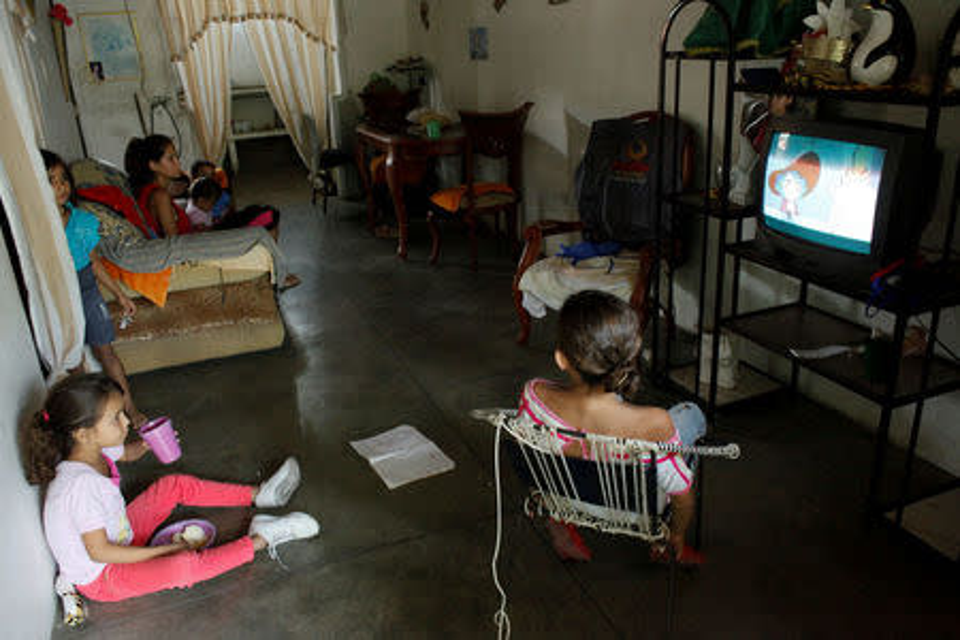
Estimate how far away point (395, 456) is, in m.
2.60
